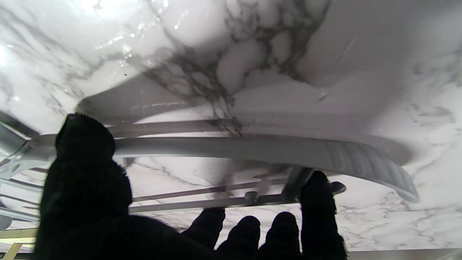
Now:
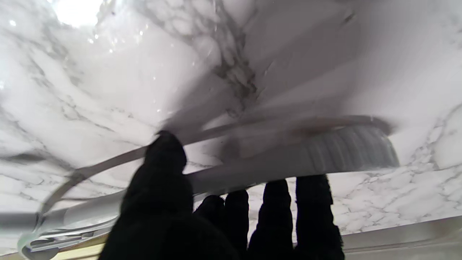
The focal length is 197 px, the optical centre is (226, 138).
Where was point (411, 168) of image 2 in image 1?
[384, 206]
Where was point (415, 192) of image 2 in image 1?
[390, 225]
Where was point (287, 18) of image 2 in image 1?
[270, 93]
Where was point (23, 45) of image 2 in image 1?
[48, 87]
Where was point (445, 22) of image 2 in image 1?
[407, 108]
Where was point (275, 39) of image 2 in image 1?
[260, 105]
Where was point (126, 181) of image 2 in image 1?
hidden
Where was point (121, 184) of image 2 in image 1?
hidden
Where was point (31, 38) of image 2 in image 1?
[56, 83]
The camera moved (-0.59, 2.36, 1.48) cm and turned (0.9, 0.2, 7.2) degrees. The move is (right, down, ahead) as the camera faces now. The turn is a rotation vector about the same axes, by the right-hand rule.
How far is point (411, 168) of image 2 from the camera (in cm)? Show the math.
Same point in image 1: (384, 206)
Lens distortion: small
Corrected for the turn = (384, 206) rotated by (-0.9, -0.2, -7.2) degrees = (391, 189)
Parallax in y = 189 - 168 = 21 px
Pixels from centre = 189 - 138 = 51 px
Depth = (focal length · move down - pixels from centre · move ahead) / parallax = (197 · 2.36 - 51 · 1.48) / 21 = (464.92 - 75.48) / 21 = 389.44 / 21 = 18.5 cm
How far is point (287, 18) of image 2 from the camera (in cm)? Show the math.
Same point in image 1: (270, 93)
Lens distortion: small
Corrected for the turn = (270, 93) rotated by (-0.9, -0.2, -7.2) degrees = (263, 91)
Parallax in y = 91 - 18 = 73 px
Pixels from centre = 91 - 138 = -47 px
Depth = (focal length · move down - pixels from centre · move ahead) / parallax = (197 · 2.36 - (-47) · 1.48) / 73 = (464.92 - (-69.56)) / 73 = 534.48 / 73 = 7.3 cm
